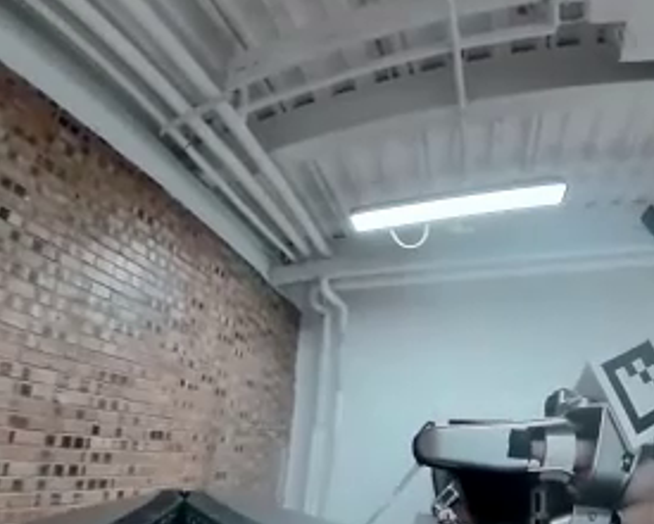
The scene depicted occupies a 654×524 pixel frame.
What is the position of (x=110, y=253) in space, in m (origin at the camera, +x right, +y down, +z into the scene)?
(-0.940, -0.065, 1.403)

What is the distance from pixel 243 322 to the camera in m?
2.541

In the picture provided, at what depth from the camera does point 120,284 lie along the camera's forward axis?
56.49 inches

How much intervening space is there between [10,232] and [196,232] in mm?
1202

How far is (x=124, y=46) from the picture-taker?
1.194m

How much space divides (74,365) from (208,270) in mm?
1135

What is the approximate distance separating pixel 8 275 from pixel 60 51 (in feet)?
3.590

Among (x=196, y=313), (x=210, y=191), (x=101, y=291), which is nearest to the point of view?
(x=101, y=291)

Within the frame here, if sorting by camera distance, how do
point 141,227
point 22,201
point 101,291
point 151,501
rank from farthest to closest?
point 141,227
point 101,291
point 22,201
point 151,501

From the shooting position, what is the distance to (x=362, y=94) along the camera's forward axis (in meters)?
2.077

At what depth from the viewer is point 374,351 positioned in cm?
322.3

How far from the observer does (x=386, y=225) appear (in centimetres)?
227.4

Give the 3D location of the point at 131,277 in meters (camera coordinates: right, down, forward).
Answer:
(-0.899, 0.052, 1.518)

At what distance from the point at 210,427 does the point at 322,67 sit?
2.149m

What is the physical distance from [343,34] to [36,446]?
2098 mm

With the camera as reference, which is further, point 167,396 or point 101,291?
point 167,396

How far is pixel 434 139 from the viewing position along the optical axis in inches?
95.01

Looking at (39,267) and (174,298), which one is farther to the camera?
(174,298)

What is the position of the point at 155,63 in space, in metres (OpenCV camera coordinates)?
(-0.708, -0.962, 1.473)

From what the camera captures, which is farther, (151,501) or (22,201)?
(22,201)

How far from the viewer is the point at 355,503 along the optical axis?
2682mm

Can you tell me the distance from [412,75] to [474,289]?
1891 millimetres

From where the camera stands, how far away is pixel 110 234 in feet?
4.662
